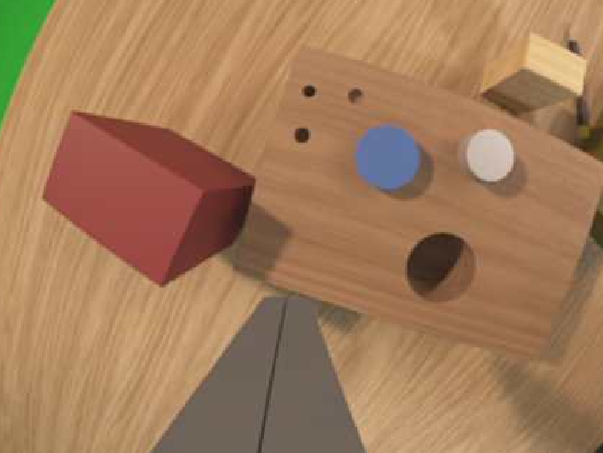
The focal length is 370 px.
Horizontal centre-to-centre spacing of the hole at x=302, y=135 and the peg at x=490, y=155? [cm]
10.0 cm.
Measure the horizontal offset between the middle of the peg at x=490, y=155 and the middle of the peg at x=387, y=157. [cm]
5.4 cm.
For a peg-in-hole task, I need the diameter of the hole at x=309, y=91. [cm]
0.8 cm.
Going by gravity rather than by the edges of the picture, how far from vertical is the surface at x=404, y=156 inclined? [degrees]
90°.
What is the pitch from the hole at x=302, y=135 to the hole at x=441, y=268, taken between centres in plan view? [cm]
10.8 cm.
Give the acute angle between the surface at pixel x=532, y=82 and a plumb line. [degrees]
0°.
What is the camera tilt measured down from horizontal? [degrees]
79°.
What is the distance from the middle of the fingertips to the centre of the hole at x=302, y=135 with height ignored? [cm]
6.5 cm.
